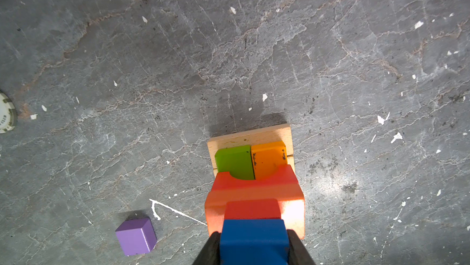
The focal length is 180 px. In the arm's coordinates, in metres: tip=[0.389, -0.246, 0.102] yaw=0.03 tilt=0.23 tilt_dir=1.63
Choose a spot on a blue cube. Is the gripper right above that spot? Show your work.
Blue cube: at (253, 255)
Where the gripper would land: (251, 244)
Gap right in the image ≈ 0.000 m
Gap up in the image ≈ 0.008 m (as if seen from straight overhead; perspective puts the point's pixel below the landing spot)
Image right, in the arm's axes = (cos(yaw), sin(yaw)) = (cos(0.03), sin(0.03)) = (1.000, 0.030)
Image up, in the arm's axes = (-sin(yaw), cos(yaw)) = (-0.030, 1.000)
Move = gap right * image right + gap up * image up = 0.000 * (1.000, 0.030) + 0.008 * (-0.030, 1.000) = (0.000, 0.008) m
Goal = tip + move = (0.389, -0.246) + (0.000, 0.008) = (0.389, -0.238) m
Length of the move = sqrt(0.000^2 + 0.008^2) = 0.008 m
Lined up (within 0.02 m)? 0.008 < 0.02, so yes
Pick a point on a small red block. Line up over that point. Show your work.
Small red block: at (253, 209)
Where the gripper would land: (251, 244)
Gap right in the image ≈ 0.000 m
Gap up in the image ≈ 0.015 m
Image right, in the arm's axes = (cos(yaw), sin(yaw)) = (cos(0.03), sin(0.03)) = (1.000, 0.030)
Image up, in the arm's axes = (-sin(yaw), cos(yaw)) = (-0.030, 1.000)
Move = gap right * image right + gap up * image up = 0.000 * (1.000, 0.030) + 0.015 * (-0.030, 1.000) = (0.000, 0.015) m
Goal = tip + move = (0.389, -0.246) + (0.000, 0.015) = (0.389, -0.231) m
Length of the move = sqrt(0.000^2 + 0.015^2) = 0.015 m
Lined up before moving (within 0.02 m)? 0.015 < 0.02, so yes
